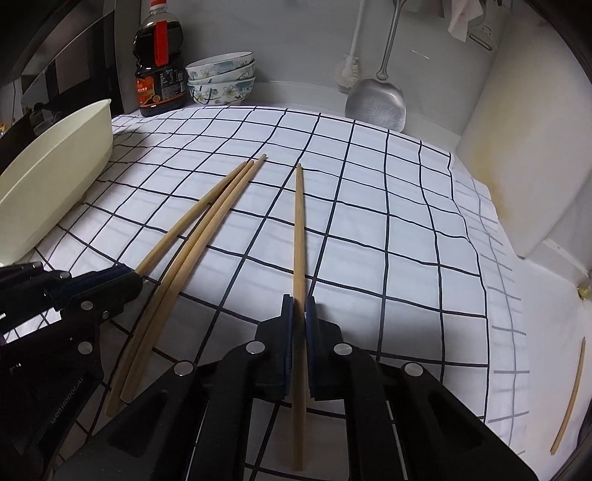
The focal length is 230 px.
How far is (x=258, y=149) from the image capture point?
23.2cm

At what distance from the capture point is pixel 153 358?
9.8 cm

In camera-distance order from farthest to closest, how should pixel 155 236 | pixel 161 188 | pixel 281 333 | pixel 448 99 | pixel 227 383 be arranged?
pixel 448 99 > pixel 161 188 > pixel 155 236 > pixel 281 333 > pixel 227 383

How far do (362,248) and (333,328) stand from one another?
0.082 meters

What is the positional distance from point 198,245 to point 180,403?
0.367 feet

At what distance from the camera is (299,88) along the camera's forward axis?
1.122 feet

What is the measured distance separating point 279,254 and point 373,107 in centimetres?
26.7

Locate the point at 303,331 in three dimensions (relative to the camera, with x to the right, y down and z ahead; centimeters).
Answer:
(0.4, 4.3, 12.0)

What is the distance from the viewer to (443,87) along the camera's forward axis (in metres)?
0.267

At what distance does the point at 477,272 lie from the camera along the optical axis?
5.96 inches

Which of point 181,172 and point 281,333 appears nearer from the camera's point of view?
point 281,333

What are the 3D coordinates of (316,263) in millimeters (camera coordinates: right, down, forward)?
(13, 7, 151)

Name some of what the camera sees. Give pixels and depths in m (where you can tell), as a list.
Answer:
- separate single chopstick (298,229): 0.164 m
- pale board (525,155)

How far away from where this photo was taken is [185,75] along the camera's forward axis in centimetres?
31.0

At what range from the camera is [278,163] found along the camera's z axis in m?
0.218

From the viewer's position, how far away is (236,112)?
0.889ft

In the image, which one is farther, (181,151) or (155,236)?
(181,151)

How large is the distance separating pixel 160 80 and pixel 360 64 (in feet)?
1.171
